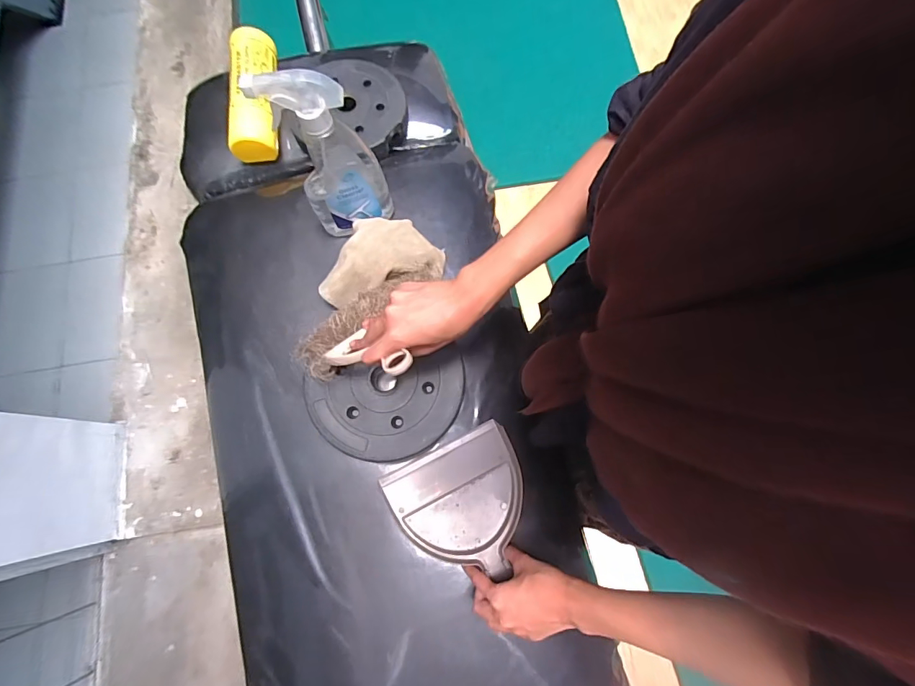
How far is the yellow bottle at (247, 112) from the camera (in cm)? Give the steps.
Endpoints: (253, 26), (253, 163)
Physical size ≈ 19.5 cm
Size in the image = 163 - 26 = 137 px
Focal length ≈ 450 px
Depth = focal length * physical size / size in the image = 450 * 19.5 / 137 = 64.1 cm
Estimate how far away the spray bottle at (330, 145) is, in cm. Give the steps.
Endpoints: (249, 74), (347, 236)
Physical size ≈ 20.5 cm
Size in the image = sqrt((347 - 249)^2 + (236 - 74)^2) = 189 px
Depth = focal length * physical size / size in the image = 450 * 20.5 / 189 = 48.8 cm
